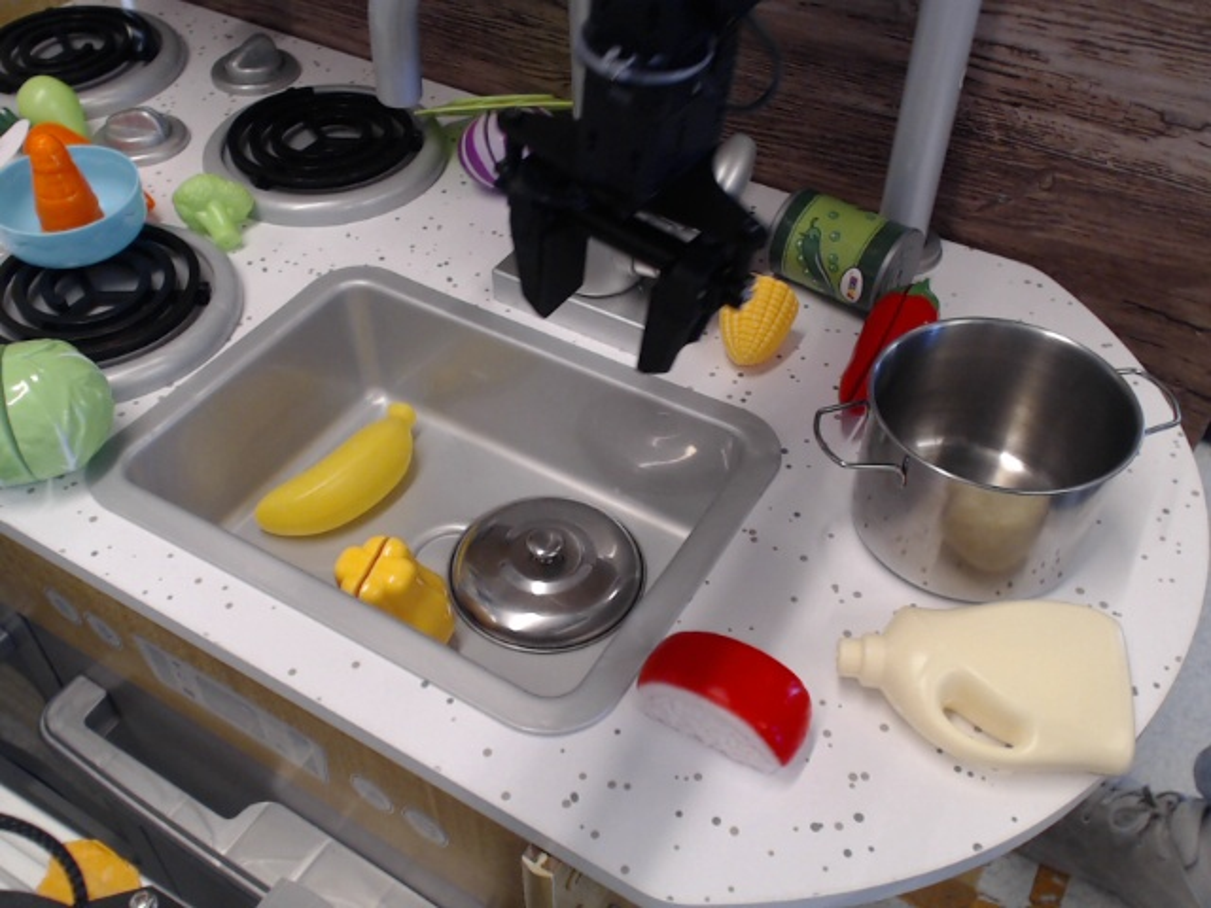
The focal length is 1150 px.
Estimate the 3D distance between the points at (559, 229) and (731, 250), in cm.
6.4
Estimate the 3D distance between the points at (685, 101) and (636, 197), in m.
0.033
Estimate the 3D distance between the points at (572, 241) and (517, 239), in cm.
2.4
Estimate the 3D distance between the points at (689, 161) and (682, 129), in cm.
1.8
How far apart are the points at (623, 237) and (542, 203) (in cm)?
3.0
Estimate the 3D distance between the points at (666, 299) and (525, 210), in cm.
5.8
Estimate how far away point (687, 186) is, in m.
0.367
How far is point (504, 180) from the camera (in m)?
0.397
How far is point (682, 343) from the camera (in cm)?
38.5
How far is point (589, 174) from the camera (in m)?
0.364
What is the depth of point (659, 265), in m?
0.379
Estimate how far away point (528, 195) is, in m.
0.382
